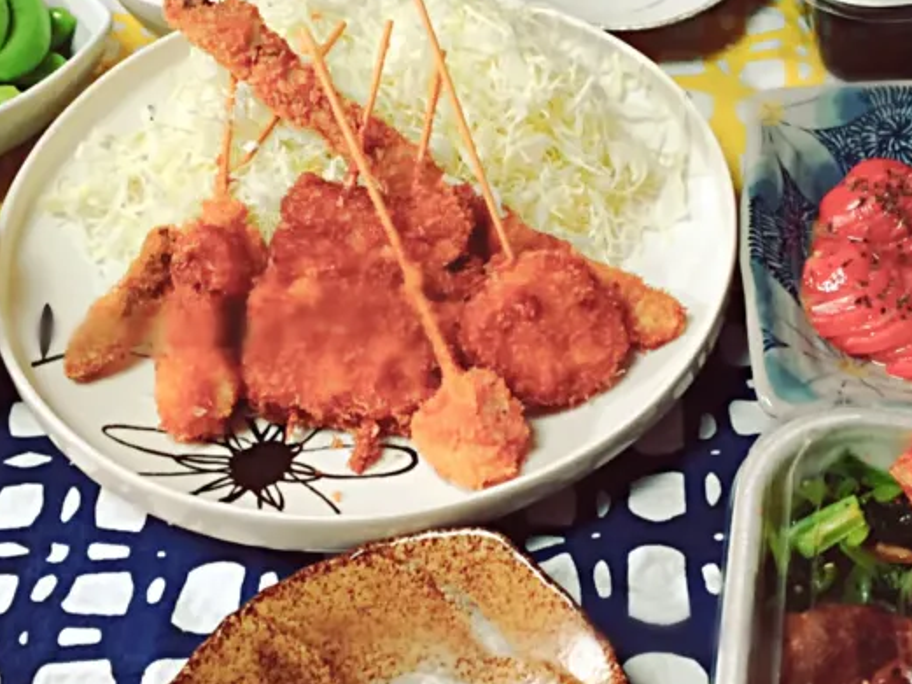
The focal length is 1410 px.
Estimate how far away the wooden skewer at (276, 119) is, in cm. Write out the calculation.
Endpoints: (343, 21), (234, 170)
True span ≈ 7.6 cm
Span in pixels = sqrt((343 - 234)^2 + (170 - 21)^2) = 185 px
Depth = focal length * true span / span in pixels = 1410 * 7.6 / 185 = 57.9 cm
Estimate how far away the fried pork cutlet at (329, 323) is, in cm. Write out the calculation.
Endpoints: (360, 187), (360, 470)
True span ≈ 10.2 cm
Span in pixels = 470 - 187 = 283 px
Depth = focal length * true span / span in pixels = 1410 * 10.2 / 283 = 50.8 cm
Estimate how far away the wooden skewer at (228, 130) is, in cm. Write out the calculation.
Endpoints: (234, 78), (221, 198)
True span ≈ 4.8 cm
Span in pixels = sqrt((234 - 221)^2 + (198 - 78)^2) = 121 px
Depth = focal length * true span / span in pixels = 1410 * 4.8 / 121 = 55.9 cm
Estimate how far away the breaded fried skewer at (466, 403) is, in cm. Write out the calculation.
Endpoints: (302, 39), (531, 445)
True span ≈ 15.9 cm
Span in pixels = sqrt((531 - 302)^2 + (445 - 39)^2) = 466 px
Depth = focal length * true span / span in pixels = 1410 * 15.9 / 466 = 48.1 cm
